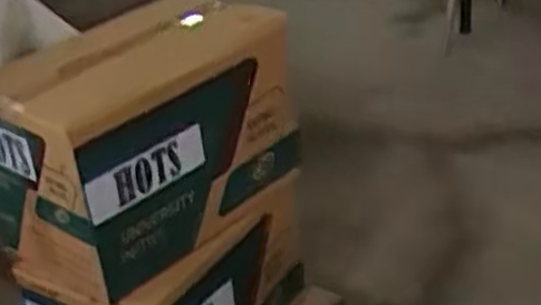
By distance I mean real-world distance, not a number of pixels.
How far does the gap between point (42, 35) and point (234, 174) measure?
0.396 meters

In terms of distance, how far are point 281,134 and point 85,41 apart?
355 mm

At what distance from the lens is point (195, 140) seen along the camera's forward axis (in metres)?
1.296

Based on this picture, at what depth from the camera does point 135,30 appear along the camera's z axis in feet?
4.635

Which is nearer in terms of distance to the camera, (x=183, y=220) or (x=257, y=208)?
(x=183, y=220)

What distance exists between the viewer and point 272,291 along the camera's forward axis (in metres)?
1.531

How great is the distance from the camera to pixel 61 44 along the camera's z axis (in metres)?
1.328

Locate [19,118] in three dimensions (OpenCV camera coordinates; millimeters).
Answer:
(-349, -47, 1175)

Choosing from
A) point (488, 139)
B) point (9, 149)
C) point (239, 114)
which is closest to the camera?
point (9, 149)

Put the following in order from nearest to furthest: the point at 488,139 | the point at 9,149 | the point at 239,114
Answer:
1. the point at 9,149
2. the point at 239,114
3. the point at 488,139

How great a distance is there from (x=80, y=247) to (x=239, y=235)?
1.141 feet

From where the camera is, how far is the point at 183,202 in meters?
1.330

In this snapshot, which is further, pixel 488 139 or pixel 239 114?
pixel 488 139

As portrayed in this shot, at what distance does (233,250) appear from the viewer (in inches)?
59.04

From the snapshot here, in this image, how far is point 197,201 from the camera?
4.474ft

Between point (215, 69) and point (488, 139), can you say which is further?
point (488, 139)

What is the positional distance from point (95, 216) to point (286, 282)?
48.2 cm

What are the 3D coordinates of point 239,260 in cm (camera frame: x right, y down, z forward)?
(-5.6, 19.4, 150.3)

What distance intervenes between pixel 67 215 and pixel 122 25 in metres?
0.360

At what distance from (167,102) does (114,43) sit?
13.5 centimetres

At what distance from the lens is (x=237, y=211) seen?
1464mm

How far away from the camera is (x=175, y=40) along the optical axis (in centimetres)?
139.1

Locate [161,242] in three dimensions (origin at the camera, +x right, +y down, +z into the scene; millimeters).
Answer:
(-169, 140, 1298)
